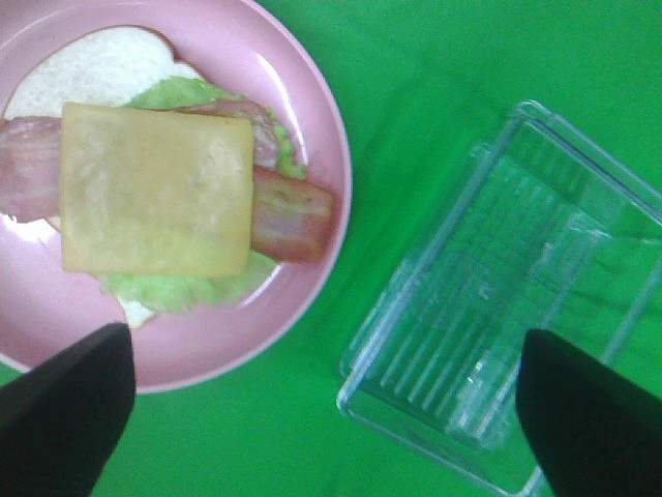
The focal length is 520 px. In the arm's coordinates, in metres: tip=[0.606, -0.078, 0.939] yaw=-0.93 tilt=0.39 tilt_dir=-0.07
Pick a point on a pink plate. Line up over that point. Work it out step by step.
Pink plate: at (231, 38)
Spot straight below the gripper: (246, 269)
Offset right in the image ≈ -0.006 m
Offset up in the image ≈ 0.118 m
Image right, in the arm's axes = (cos(yaw), sin(yaw)) = (cos(-0.93), sin(-0.93)) = (0.598, -0.802)
Image up, in the arm's axes = (-sin(yaw), cos(yaw)) = (0.802, 0.598)
Move = offset right × image right + offset up × image up = -0.006 × (0.598, -0.802) + 0.118 × (0.802, 0.598) = (0.091, 0.075) m
Goal = tip + move = (0.606, -0.078) + (0.091, 0.075) = (0.697, -0.003) m
Distance to move = √(0.091² + 0.075²) = 0.118 m
Already lined up (within 0.02 m)? 0.118 ≥ 0.02, so no
